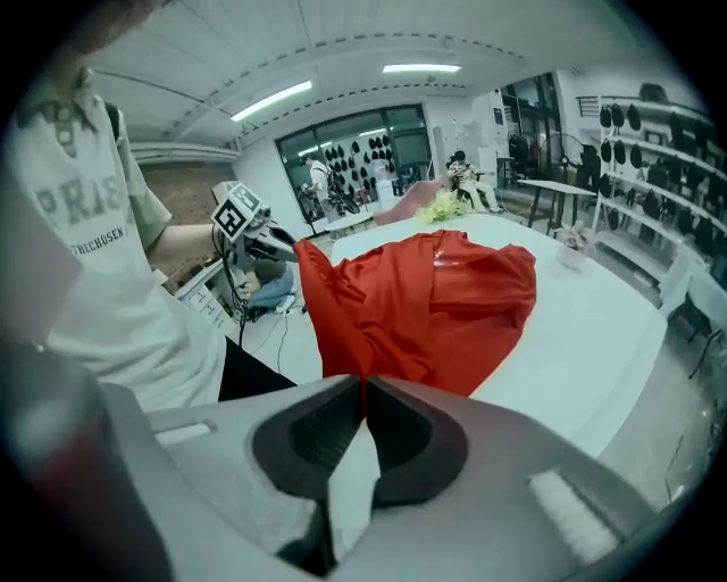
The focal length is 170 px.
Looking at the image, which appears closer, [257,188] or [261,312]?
[261,312]

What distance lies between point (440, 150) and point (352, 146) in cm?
199.0

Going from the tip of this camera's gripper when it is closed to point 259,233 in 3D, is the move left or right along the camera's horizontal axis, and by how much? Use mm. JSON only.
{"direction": "left", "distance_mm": 189}

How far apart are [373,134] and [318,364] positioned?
15.343 feet

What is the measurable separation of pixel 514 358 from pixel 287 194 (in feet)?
15.089

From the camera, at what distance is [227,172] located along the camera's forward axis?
9.037 ft

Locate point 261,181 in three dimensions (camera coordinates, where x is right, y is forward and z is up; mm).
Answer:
(-2366, 3281, 2595)

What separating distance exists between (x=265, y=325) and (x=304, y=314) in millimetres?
525

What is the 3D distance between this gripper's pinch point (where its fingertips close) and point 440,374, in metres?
0.129

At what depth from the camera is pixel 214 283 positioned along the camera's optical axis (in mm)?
2087

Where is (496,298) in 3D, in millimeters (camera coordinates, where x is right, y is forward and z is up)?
(199, 217, -10)

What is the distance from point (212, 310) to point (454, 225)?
2389mm

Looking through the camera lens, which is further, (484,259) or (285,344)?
(285,344)

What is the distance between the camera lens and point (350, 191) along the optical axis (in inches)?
152.95

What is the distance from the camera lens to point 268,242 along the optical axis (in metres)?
0.294

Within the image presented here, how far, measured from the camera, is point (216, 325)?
5.350 ft

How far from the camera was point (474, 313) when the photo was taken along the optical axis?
221 millimetres

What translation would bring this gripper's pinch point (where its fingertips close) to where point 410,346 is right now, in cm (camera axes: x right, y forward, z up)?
(6.6, 9.6, -1.4)

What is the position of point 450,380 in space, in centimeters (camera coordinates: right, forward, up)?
(10.1, 17.3, -10.2)

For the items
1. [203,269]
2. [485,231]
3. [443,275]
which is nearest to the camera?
[443,275]

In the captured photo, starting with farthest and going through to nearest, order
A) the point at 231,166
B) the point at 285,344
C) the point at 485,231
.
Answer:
the point at 231,166, the point at 285,344, the point at 485,231

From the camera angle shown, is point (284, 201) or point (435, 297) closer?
point (435, 297)

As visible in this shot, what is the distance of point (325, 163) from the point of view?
3457 mm

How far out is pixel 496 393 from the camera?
142 mm

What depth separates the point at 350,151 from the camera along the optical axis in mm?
3362

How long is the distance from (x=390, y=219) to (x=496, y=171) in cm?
387.5

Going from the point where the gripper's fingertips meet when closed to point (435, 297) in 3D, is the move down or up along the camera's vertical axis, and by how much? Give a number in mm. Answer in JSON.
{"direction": "up", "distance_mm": 45}
